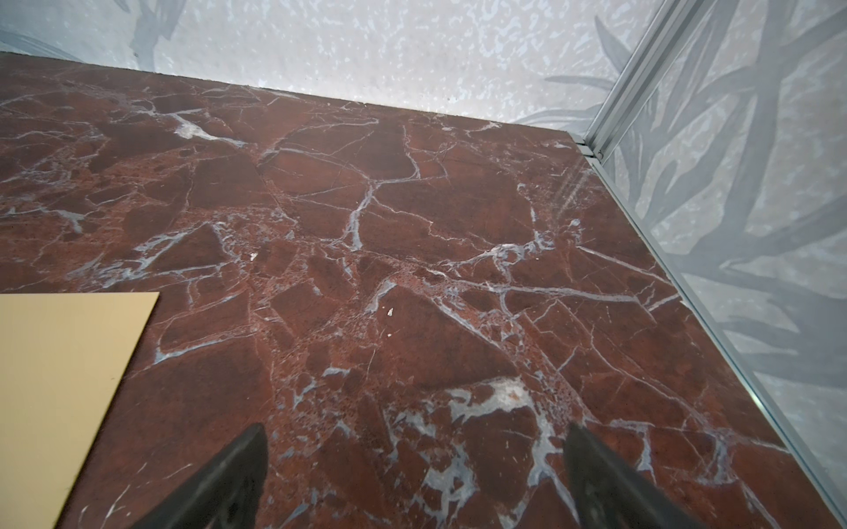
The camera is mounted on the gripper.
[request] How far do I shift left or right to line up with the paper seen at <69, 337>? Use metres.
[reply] 0.185 m left or so.
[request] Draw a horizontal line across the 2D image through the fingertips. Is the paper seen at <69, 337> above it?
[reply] Yes.
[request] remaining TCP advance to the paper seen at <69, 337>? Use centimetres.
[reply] It's 6.2 cm.
